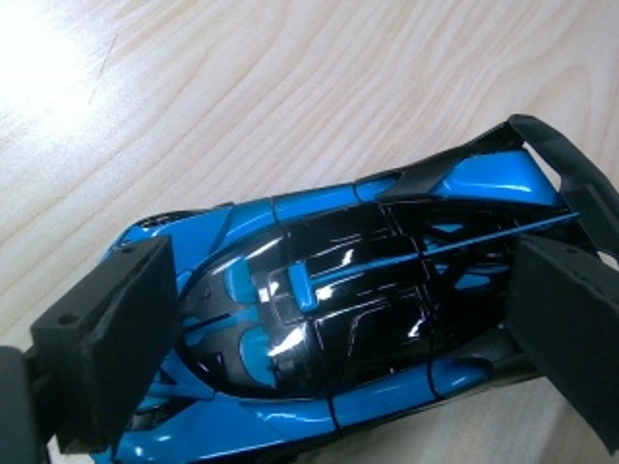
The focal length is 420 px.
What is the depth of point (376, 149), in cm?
15.7
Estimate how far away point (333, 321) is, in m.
0.093
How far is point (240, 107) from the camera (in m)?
0.165
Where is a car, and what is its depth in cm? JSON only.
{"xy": [343, 277], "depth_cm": 9.6}
